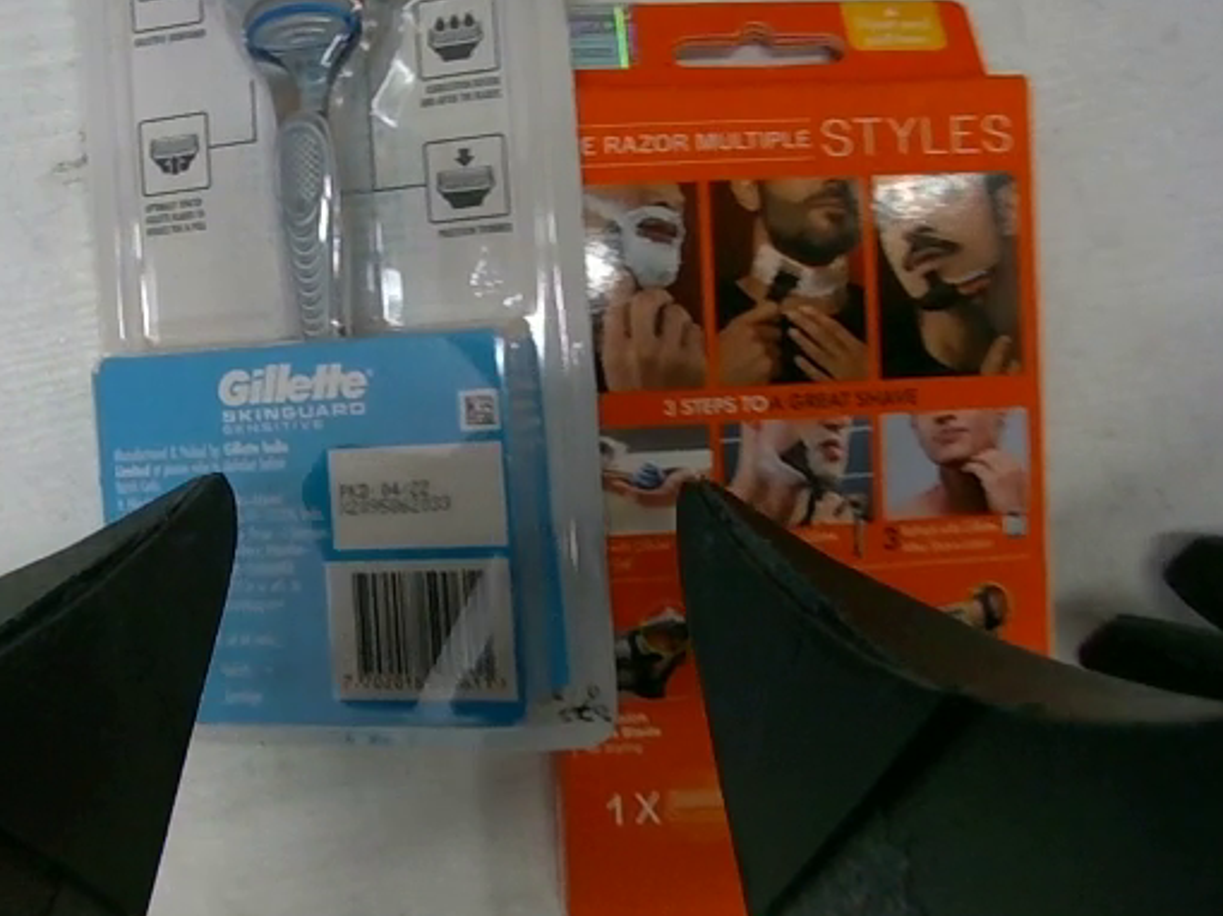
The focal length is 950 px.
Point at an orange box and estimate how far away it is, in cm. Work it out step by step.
Pixel: (811, 171)
Edges: (605, 477), (1041, 477)
Size in pixels = 1041 - 605 = 436 px
Real size: about 8.8 cm
Depth = focal length * real size / size in pixels = 950 * 8.8 / 436 = 19.2 cm
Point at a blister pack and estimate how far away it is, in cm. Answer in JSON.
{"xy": [332, 87], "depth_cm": 17.8}
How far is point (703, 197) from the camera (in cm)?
18.3
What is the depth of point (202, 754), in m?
0.204
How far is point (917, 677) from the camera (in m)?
0.073
